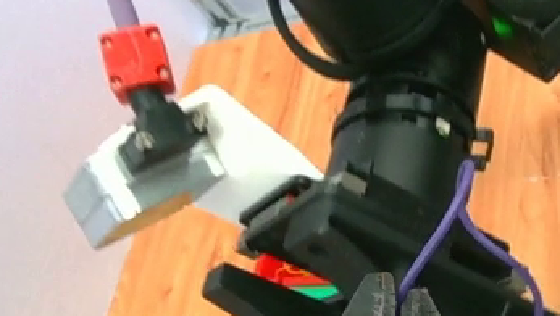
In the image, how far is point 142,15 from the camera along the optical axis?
1015mm

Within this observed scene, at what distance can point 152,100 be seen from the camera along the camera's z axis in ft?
0.732

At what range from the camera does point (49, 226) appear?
839mm

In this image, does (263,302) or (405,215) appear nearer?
(405,215)

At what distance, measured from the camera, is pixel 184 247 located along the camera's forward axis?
0.876m

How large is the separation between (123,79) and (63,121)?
69.6 cm

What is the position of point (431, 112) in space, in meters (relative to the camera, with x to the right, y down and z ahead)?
(0.058, -0.018, 0.264)

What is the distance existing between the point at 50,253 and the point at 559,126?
58.2 centimetres

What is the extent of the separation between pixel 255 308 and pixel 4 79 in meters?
0.647

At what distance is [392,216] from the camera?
219 millimetres

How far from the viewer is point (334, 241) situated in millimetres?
206

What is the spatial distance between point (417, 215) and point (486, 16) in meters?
0.105

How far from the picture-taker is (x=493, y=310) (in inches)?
8.93

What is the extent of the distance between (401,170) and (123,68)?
0.327 ft

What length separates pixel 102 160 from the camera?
228 mm

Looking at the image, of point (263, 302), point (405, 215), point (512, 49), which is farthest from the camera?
point (512, 49)

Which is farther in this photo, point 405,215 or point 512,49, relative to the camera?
point 512,49

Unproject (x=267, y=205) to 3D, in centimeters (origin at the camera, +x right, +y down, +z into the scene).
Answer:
(-0.4, 1.7, 25.0)

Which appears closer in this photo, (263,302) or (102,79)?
(263,302)

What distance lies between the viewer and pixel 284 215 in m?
0.228

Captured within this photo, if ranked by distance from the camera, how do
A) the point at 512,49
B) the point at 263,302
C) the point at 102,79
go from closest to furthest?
the point at 263,302
the point at 512,49
the point at 102,79

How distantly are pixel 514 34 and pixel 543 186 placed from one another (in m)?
0.412

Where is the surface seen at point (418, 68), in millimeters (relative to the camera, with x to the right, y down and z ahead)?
(54, -34, 267)
